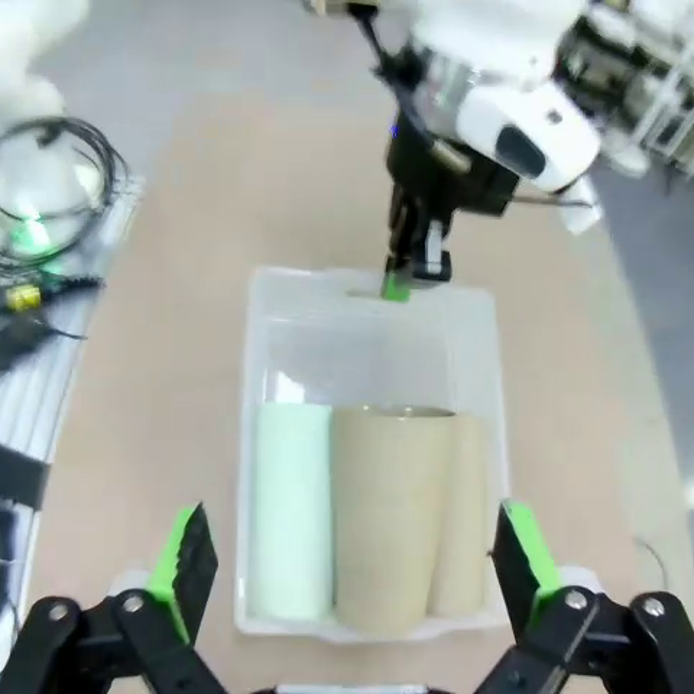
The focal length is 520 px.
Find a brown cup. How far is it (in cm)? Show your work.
Position in the image: (391, 454)
Edge pixels: (334, 522), (440, 522)
Size in the image = 440 - 334 = 106 px
True size ≈ 7.1 cm
Depth = focal length × true size / size in the image = 520 × 7.1 / 106 = 34.8 cm
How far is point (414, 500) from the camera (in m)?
0.32
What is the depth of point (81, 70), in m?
2.12
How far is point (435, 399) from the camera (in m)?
0.49
